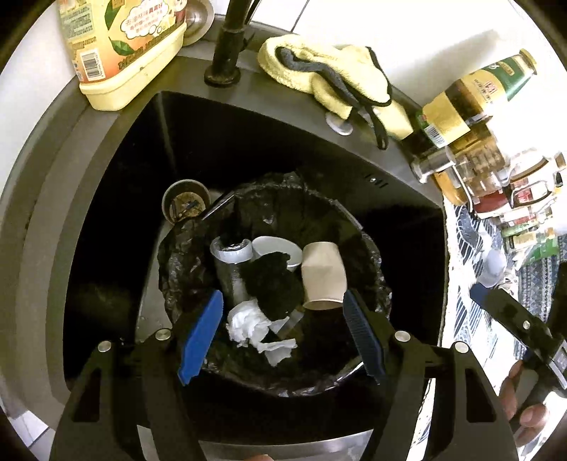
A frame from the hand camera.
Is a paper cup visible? yep
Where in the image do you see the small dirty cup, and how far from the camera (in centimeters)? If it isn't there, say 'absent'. 186,204, 32 cm
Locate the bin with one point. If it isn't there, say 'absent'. 184,248
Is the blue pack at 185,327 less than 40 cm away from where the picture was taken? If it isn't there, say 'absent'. absent
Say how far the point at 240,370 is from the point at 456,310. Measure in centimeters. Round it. 30 cm
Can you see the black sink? yep
